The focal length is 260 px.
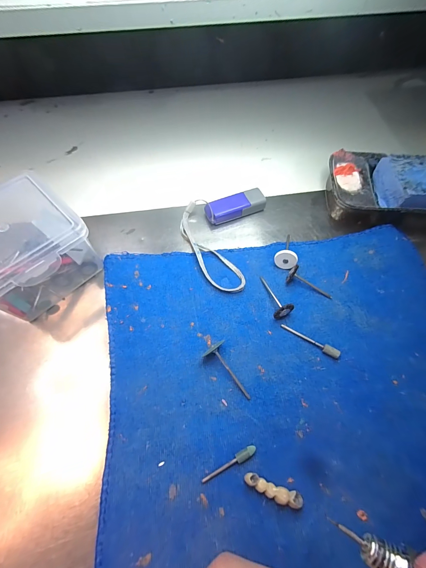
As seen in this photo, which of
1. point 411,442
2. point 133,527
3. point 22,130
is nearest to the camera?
point 133,527

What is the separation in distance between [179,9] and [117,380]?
10.83 inches

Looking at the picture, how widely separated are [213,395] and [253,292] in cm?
9.2

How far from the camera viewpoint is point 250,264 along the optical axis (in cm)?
24.9

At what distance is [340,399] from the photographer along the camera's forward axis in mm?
199

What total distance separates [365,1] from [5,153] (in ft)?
1.250

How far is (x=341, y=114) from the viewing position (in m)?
0.360

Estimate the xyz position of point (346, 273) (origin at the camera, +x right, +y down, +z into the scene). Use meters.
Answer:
(0.124, -0.010, 0.244)

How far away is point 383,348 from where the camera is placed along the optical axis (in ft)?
0.706

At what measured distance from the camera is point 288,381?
204 mm

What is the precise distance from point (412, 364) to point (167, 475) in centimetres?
20.4

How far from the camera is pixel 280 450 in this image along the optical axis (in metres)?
0.185

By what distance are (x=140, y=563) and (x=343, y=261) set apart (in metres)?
0.269

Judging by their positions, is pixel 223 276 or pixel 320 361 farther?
pixel 223 276

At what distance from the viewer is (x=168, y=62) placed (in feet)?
1.140

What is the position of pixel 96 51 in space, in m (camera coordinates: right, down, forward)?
(-0.142, -0.284, 0.323)

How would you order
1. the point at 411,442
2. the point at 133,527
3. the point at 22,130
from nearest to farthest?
1. the point at 133,527
2. the point at 411,442
3. the point at 22,130

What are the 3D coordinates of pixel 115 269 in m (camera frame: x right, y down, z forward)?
(-0.091, -0.013, 0.244)

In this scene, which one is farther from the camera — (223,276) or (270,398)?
(223,276)

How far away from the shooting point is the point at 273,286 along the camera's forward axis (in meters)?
0.238

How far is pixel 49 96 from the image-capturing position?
14.05 inches

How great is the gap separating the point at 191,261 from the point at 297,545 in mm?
215

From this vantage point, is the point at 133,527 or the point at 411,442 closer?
the point at 133,527
